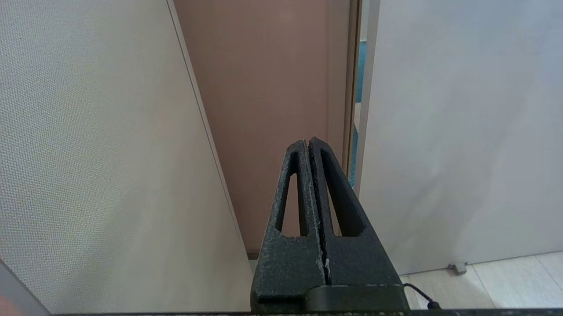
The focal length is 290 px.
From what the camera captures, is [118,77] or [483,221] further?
[483,221]

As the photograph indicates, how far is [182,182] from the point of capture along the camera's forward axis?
43.8 centimetres

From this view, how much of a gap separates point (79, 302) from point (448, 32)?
0.561m

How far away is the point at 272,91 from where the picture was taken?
62.4 centimetres

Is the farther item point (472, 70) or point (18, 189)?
point (472, 70)

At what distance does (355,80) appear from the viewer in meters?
0.559

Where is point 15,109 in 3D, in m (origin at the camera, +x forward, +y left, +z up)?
(0.189, 0.175, 0.034)

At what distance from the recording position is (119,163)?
0.289m

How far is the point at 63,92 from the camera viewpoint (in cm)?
22.7

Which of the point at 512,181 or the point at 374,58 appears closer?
the point at 374,58

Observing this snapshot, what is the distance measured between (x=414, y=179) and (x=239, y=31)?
0.478 m

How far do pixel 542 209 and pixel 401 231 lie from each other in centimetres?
37.0

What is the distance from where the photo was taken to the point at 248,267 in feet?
2.848

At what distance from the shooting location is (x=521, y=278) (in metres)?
0.815

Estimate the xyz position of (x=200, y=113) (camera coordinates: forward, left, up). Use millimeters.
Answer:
(539, 152, 90)

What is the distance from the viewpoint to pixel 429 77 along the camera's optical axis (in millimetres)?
480

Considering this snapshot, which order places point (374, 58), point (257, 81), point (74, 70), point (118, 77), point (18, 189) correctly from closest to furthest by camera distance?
1. point (18, 189)
2. point (74, 70)
3. point (118, 77)
4. point (374, 58)
5. point (257, 81)

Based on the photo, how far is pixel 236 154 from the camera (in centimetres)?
73.8

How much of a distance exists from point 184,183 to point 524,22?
57.4cm

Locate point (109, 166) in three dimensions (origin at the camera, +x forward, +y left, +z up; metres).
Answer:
(0.274, 0.164, -0.006)

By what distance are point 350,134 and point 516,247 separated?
66.0 cm

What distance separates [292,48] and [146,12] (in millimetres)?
282

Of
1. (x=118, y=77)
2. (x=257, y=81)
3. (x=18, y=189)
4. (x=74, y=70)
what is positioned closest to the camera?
(x=18, y=189)
